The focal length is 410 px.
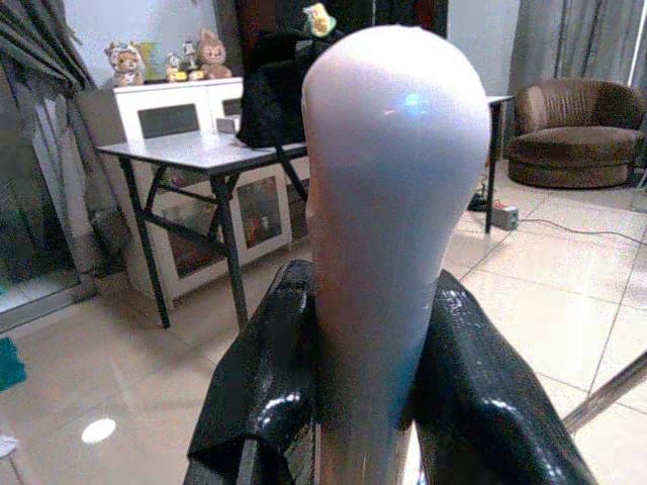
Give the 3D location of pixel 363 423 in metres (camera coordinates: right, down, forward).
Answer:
(0.007, 0.033, 0.075)

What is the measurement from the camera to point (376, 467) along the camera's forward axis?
0.08 m

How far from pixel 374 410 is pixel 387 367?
0.44 inches

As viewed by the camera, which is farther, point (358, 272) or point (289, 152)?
point (289, 152)

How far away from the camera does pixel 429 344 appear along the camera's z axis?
6.8 cm

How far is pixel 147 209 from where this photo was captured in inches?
50.01

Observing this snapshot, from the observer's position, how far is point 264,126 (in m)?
0.98

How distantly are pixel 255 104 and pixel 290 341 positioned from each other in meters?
1.00

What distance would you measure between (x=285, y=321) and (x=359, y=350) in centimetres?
1.2

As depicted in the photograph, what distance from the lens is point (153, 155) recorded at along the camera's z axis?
40.12 inches

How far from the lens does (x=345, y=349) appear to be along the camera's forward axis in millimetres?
66

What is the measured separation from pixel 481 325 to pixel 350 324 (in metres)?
0.02

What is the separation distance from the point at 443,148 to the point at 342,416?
0.165 ft

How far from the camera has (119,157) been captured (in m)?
1.12

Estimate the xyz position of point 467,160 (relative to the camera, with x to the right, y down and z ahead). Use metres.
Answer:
(0.021, -0.012, 0.060)

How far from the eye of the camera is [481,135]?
62 millimetres

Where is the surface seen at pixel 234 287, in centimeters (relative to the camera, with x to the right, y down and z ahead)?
(-22.4, 10.5, 98.9)

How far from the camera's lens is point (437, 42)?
6.5 centimetres

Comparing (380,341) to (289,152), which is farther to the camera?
(289,152)
